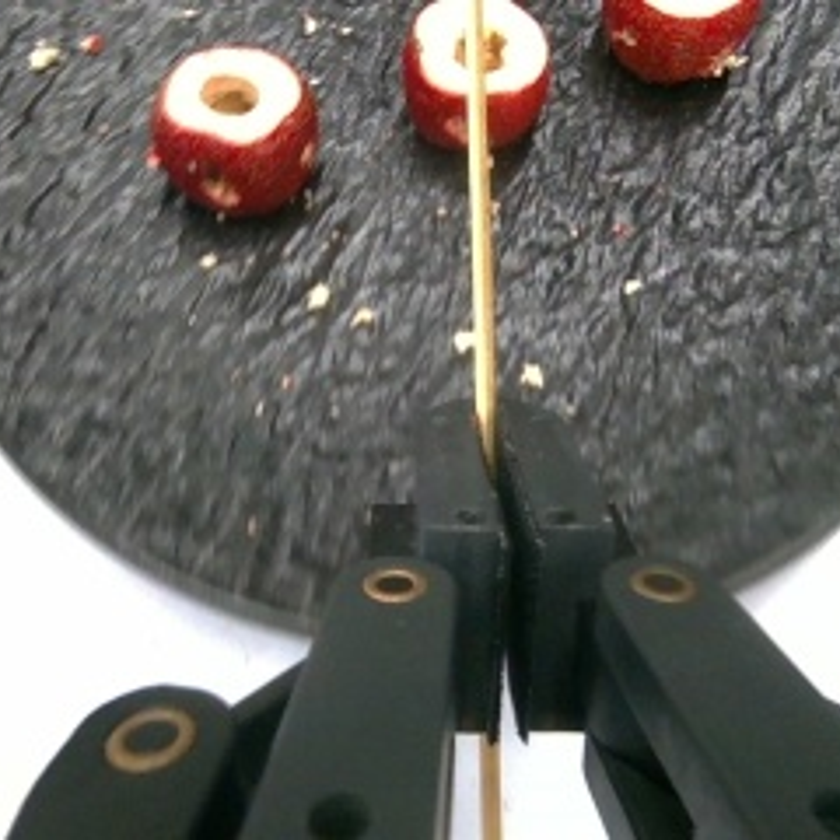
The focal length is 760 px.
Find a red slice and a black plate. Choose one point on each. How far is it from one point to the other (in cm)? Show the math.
Red slice: pixel (232, 103), depth ≈ 14.4 cm
Black plate: pixel (197, 411), depth ≈ 13.3 cm
Offset in the image plane ≈ 5.9 cm
Depth offset = 14.4 - 13.3 = 1.1 cm
Straight-line distance = sqrt(offset in the image plane^2 + depth offset^2) = sqrt(5.9^2 + 1.1^2) = 6.0 cm
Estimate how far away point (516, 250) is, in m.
0.15
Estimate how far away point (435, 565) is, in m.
0.08
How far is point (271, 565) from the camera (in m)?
0.12
